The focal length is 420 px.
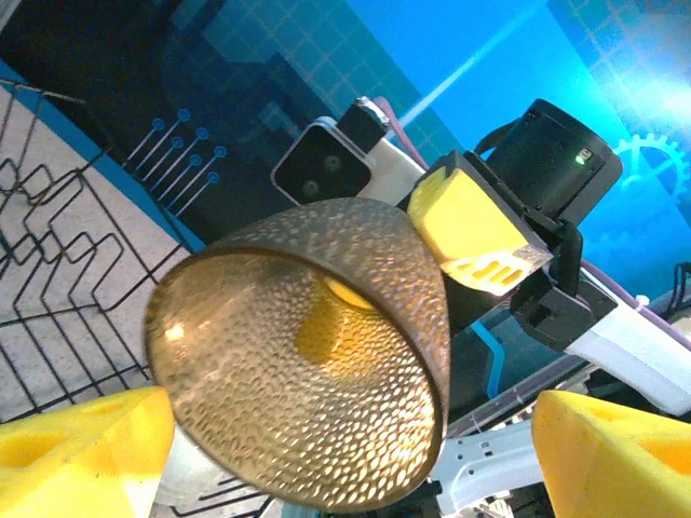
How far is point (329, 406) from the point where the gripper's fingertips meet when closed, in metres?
0.038

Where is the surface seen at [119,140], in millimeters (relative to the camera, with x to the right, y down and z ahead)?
(-350, -182, 645)

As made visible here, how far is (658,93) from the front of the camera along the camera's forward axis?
580 mm

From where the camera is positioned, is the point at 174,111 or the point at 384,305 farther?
the point at 174,111

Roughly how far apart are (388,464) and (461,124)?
1.919 ft

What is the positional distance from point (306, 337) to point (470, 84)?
1.813 feet

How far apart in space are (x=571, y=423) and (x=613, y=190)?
680mm

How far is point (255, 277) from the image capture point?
134 mm

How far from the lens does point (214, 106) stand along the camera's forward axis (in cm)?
61.9

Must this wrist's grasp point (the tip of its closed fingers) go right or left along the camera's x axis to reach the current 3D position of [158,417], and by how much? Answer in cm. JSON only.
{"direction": "left", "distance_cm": 4.1}

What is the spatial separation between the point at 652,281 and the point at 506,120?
1.237 feet

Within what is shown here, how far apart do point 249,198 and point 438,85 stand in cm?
33.0

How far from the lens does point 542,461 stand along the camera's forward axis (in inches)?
3.52

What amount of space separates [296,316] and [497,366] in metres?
0.713

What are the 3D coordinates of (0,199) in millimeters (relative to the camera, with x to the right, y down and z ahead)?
(-368, -63, 443)

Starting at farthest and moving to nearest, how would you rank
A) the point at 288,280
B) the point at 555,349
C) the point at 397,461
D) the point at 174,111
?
the point at 174,111, the point at 555,349, the point at 288,280, the point at 397,461

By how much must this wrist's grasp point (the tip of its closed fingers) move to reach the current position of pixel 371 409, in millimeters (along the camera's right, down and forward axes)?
(7, 11, 31)

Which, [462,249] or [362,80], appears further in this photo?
[362,80]

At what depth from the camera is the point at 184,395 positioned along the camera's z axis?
0.366ft

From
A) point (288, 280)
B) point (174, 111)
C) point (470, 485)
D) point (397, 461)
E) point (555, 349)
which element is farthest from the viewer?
point (174, 111)

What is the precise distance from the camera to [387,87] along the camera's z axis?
0.597 metres

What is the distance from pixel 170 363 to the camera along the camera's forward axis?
109mm

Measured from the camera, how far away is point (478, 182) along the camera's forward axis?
0.467 feet

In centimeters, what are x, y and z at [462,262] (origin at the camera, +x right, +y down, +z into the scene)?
(3.6, 0.1, 12.9)

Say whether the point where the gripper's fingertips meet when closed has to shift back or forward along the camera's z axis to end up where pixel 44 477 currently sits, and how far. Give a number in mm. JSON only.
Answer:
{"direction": "back", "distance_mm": 35}

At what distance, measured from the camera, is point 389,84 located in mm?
595
